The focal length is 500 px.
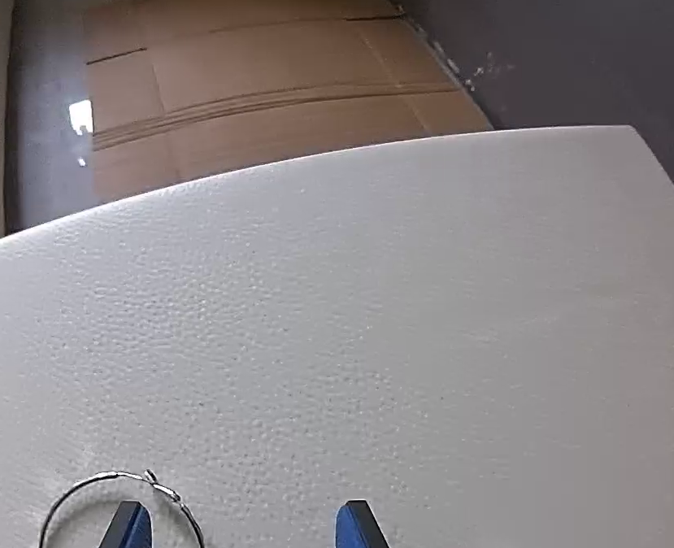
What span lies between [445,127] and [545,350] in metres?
0.76

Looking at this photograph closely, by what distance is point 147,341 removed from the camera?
143 mm

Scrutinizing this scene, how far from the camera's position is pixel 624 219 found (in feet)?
0.65

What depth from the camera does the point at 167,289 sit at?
0.501 feet

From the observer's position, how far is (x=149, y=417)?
0.13m

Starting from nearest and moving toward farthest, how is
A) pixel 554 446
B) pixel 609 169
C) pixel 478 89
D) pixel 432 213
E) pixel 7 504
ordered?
pixel 7 504 → pixel 554 446 → pixel 432 213 → pixel 609 169 → pixel 478 89

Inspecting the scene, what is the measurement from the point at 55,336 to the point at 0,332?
21 millimetres

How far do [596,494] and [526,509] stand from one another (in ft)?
0.10

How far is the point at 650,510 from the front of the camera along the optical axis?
0.458 feet

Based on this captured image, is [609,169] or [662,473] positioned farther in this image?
[609,169]

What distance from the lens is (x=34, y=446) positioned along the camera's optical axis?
0.398ft

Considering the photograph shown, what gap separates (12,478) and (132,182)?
0.67 meters

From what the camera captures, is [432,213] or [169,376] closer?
[169,376]

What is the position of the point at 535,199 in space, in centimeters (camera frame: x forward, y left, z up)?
(19.4, -8.1, 3.3)

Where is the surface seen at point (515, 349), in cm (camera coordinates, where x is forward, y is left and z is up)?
(16.0, -6.1, -2.2)

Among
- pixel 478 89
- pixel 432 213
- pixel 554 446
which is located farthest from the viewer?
pixel 478 89

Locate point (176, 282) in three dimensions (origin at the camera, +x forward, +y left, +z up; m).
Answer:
(0.154, 0.051, -0.002)

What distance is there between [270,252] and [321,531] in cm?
8.9

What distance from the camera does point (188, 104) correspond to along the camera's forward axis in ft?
2.67

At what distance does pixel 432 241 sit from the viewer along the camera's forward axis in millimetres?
175

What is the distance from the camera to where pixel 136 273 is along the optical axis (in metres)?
0.15

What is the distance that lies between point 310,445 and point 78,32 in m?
1.13

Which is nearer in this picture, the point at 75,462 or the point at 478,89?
the point at 75,462
